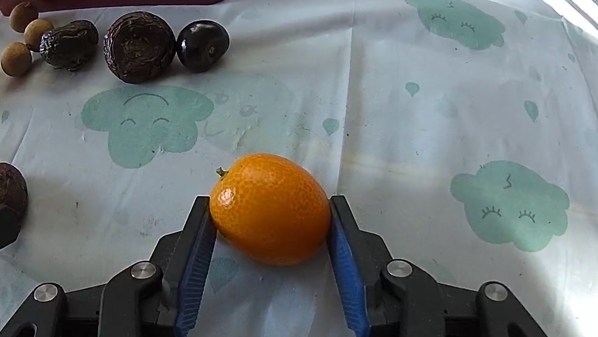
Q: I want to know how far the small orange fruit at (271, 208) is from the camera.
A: The camera is 3.9in from the small orange fruit at (271, 208).
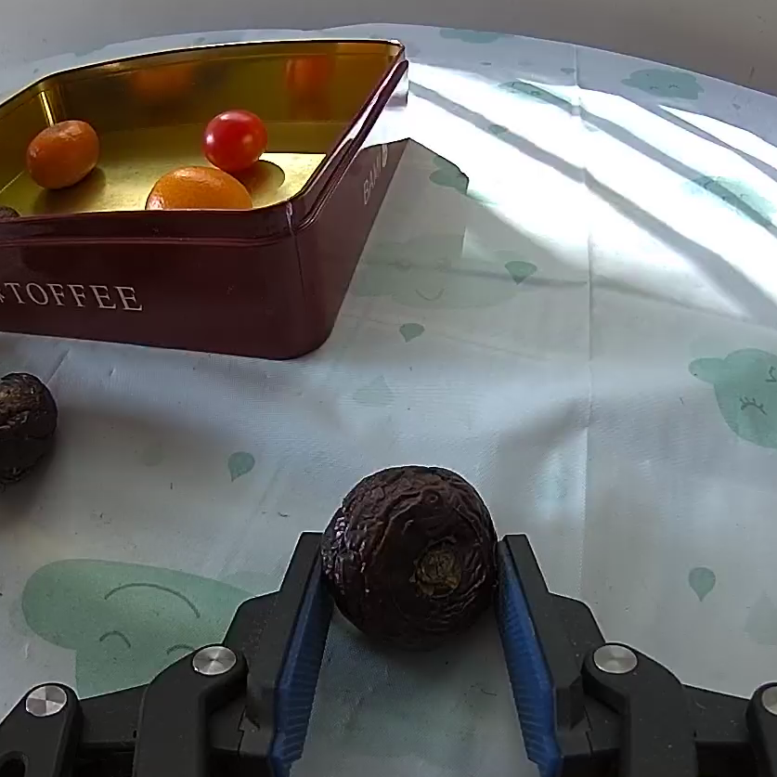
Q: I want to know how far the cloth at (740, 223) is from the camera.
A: The camera is 9.1in from the cloth at (740, 223).
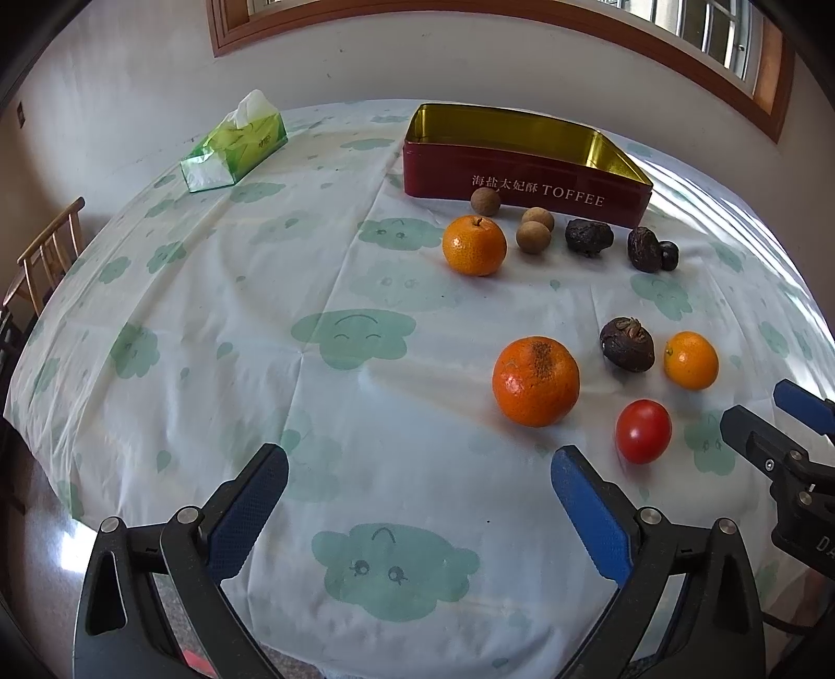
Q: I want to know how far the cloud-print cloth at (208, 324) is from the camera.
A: The camera is 7.2in from the cloud-print cloth at (208, 324).
